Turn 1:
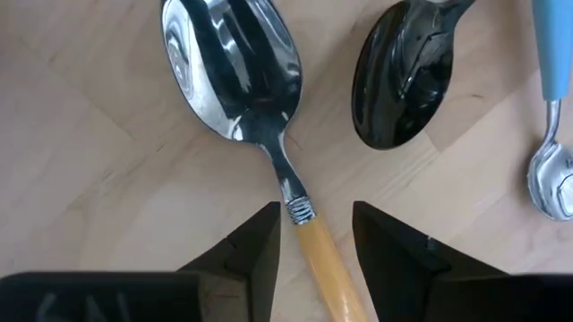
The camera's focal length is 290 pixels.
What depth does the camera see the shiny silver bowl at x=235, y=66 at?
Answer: 3.9 in
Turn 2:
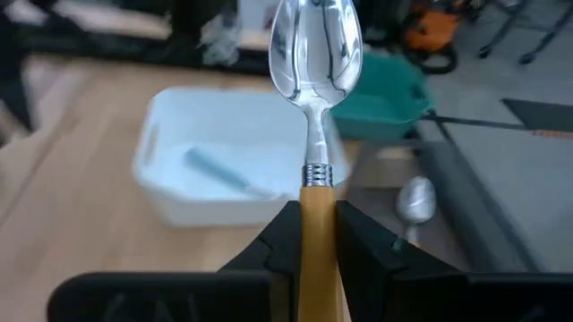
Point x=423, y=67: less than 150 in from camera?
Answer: Yes
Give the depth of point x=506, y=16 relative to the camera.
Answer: 119.9 in
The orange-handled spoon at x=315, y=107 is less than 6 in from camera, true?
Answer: Yes
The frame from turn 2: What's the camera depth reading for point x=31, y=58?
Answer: 17.2 in
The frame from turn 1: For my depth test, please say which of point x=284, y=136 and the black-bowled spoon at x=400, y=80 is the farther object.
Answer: Point x=284, y=136
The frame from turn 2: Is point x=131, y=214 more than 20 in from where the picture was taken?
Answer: No
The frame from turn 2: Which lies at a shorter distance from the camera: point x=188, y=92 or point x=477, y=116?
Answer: Point x=188, y=92
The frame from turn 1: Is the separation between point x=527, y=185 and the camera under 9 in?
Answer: Yes
